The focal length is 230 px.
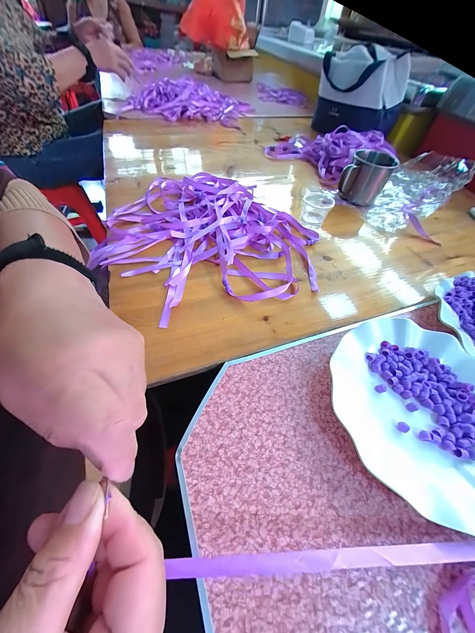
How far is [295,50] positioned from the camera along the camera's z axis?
1080mm

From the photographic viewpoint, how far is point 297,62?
1.178 meters

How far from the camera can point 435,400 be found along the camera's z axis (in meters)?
0.229

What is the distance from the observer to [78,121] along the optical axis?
95.8cm

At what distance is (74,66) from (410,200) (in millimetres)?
1143

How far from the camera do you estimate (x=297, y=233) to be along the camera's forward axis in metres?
0.399

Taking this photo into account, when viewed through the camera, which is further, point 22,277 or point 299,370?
point 299,370

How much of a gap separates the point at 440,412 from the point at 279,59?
1763 millimetres

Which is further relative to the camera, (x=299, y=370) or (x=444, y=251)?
(x=444, y=251)

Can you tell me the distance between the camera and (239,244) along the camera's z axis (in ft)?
1.134

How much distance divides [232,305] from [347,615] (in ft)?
0.895

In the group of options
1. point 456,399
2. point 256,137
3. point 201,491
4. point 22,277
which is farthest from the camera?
point 256,137

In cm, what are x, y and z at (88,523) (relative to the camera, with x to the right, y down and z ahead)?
(-6.5, 9.1, 9.8)

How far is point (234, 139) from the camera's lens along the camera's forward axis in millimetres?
663

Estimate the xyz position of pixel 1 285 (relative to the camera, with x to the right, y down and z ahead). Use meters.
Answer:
(-0.151, -0.020, 0.144)

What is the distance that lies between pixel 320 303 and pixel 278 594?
27.5 cm

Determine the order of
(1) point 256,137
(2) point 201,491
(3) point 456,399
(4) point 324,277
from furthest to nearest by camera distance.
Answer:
(1) point 256,137
(4) point 324,277
(3) point 456,399
(2) point 201,491

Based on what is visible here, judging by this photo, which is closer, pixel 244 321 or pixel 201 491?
pixel 201 491

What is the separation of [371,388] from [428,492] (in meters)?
0.088

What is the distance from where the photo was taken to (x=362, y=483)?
0.636 ft

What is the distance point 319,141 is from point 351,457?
29.39 inches

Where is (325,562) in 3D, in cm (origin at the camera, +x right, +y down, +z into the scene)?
(5.8, 16.3, 14.9)

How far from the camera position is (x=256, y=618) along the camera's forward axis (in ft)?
0.484
